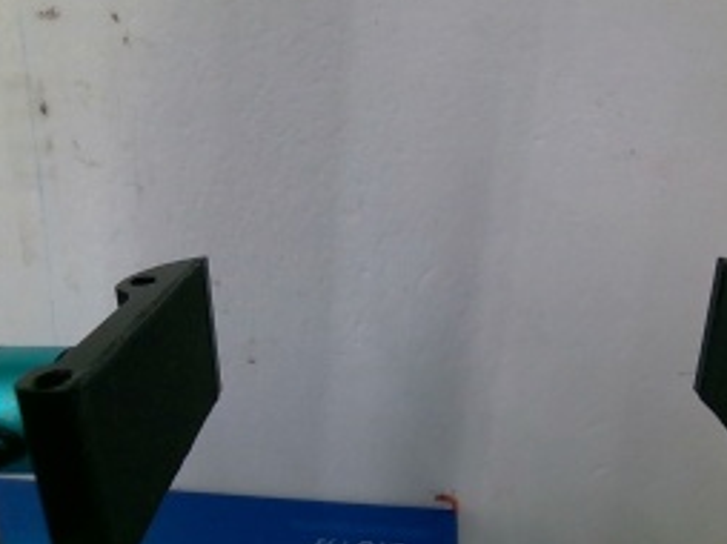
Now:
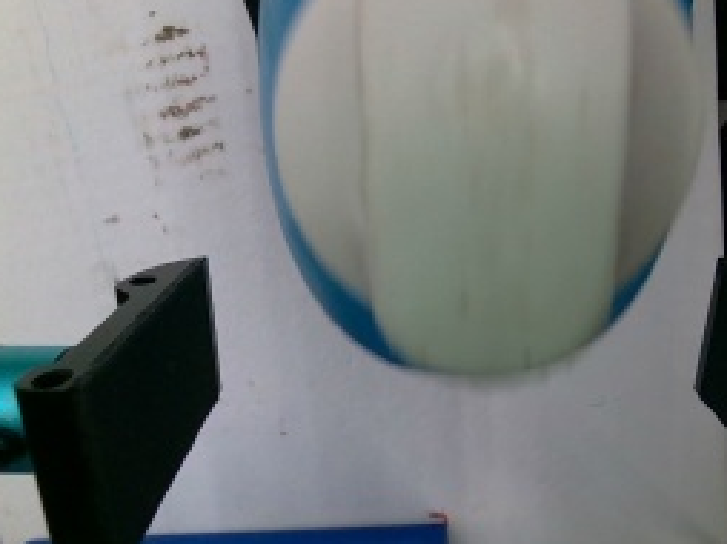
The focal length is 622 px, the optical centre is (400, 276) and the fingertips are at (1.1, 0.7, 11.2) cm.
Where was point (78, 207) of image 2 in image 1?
out of view
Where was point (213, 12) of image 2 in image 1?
out of view
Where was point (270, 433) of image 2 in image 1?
[236, 362]
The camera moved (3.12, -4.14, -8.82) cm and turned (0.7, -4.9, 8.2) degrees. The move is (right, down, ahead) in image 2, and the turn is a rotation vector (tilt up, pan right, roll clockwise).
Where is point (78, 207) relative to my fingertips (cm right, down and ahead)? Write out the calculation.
Same point in image 1: out of view, so can't triangulate
Estimated depth ≈ 30.6 cm
Right of the camera ≈ -16.0 cm
Down from the camera ≈ -3.4 cm
Offset = (right, down, depth) - fingertips = (-16.0, -3.4, 30.6) - (1.1, 0.7, 11.2) = (-17.1, -4.1, 19.4) cm
Between the fingers? no
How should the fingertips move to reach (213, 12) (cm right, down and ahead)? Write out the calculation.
Same point in image 1: out of view, so can't triangulate
Estimated depth ≈ 28.0 cm
Right of the camera = (x - centre x) · depth / focal length = (213 - 400) · 28.0 / 622 = -8.4 cm
Down from the camera = (y - centre y) · depth / focal length = (12 - 276) · 28.0 / 622 = -11.9 cm
Offset = (right, down, depth) - fingertips = (-8.4, -11.9, 28.0) - (1.1, 0.7, 11.2) = (-9.5, -12.6, 16.8) cm
Between the fingers? no
